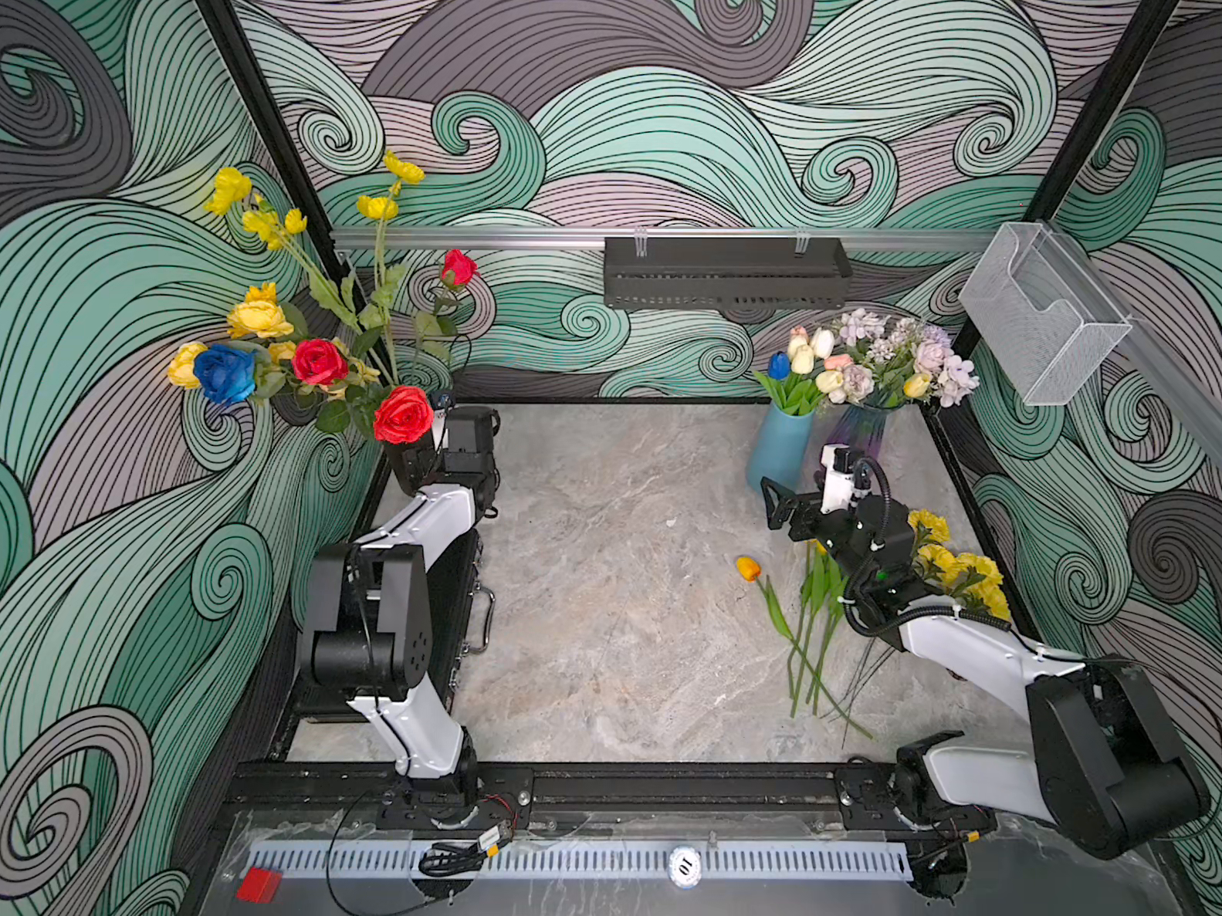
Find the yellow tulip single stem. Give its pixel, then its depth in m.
(816, 583), 0.942 m
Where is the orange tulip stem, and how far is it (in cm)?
(748, 569), 95.1 cm
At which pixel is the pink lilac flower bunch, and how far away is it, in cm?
(885, 359), 89.8 cm
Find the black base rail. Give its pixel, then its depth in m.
(877, 804), 0.737 m
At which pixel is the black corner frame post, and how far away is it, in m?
(963, 346), 1.142 m
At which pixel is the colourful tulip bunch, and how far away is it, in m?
(808, 367), 0.860 m
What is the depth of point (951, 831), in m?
0.720
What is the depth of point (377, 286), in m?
0.878
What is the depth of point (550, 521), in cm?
104.3
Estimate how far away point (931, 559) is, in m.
0.954
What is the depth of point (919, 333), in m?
0.894
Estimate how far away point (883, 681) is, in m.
0.852
